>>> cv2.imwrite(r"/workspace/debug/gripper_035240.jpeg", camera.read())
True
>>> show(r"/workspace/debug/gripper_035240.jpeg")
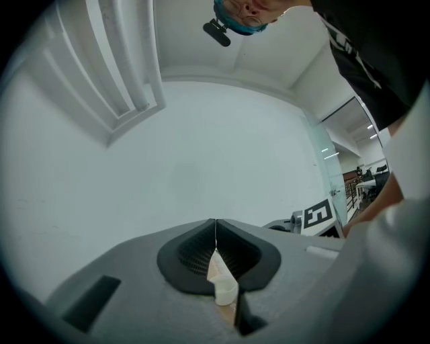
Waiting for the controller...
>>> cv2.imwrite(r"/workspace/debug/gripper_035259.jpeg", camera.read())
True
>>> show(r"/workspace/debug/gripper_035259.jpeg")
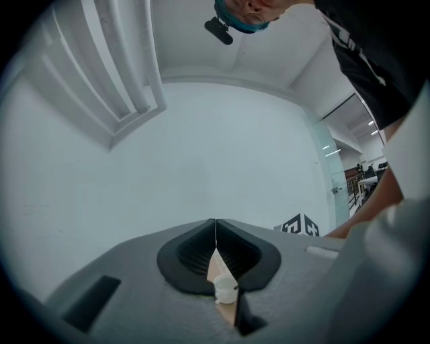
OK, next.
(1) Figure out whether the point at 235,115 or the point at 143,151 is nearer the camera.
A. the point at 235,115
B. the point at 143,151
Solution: B.
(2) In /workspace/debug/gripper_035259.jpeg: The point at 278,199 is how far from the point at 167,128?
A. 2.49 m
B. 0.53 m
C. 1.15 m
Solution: C.
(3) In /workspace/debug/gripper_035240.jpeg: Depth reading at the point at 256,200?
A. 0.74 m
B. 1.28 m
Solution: A.
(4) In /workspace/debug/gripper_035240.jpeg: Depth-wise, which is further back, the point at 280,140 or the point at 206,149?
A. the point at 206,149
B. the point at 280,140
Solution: B.
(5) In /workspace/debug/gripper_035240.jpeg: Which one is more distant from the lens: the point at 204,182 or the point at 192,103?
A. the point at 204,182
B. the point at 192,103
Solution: B.
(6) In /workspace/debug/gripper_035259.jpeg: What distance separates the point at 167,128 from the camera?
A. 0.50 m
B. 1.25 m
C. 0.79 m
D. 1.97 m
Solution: C.
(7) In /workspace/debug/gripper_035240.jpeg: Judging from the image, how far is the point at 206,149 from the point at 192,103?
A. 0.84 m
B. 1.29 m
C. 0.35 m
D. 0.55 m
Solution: D.
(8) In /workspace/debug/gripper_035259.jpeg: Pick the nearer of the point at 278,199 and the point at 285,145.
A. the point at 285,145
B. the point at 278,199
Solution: B.
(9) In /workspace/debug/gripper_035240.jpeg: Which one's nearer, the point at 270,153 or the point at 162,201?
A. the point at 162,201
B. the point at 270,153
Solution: A.
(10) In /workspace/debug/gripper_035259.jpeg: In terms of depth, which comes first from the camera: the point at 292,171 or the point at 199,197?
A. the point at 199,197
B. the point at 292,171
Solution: A.
